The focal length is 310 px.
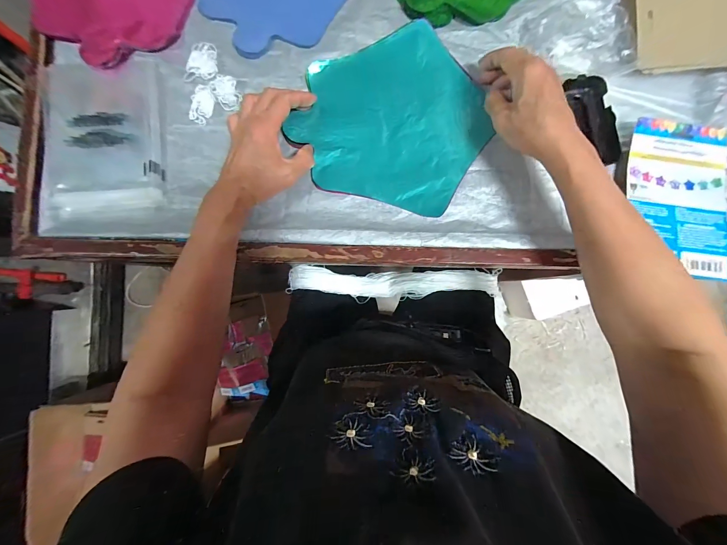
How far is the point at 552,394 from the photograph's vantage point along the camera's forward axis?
103.8 centimetres

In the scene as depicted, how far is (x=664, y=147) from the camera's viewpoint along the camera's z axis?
365mm

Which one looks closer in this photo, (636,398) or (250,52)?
(636,398)

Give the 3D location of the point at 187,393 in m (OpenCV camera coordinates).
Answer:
(-0.172, 0.118, 0.301)

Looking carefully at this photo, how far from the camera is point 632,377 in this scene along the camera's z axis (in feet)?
0.938

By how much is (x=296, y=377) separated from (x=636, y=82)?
1.950ft

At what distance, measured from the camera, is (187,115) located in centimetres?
39.8

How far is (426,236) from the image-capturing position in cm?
37.0

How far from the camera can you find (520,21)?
0.392 metres

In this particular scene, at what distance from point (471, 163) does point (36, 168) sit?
54.4 cm

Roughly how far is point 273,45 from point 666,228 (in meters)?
0.529

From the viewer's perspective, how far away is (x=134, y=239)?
0.377 meters

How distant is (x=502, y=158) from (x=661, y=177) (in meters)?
0.184

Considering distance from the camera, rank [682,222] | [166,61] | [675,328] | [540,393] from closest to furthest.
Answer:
[675,328] < [682,222] < [166,61] < [540,393]

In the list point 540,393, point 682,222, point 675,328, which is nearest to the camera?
point 675,328

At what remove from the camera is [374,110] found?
400 millimetres

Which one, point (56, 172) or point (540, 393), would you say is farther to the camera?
point (540, 393)

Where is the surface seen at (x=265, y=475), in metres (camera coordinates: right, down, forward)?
(-0.111, 0.229, 0.348)

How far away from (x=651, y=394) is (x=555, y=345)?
89.2cm

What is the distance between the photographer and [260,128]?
0.332 m

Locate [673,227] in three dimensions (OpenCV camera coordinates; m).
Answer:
(0.357, -0.052, 0.353)

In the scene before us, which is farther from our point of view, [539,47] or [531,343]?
[531,343]

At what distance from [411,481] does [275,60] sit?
47.9 cm
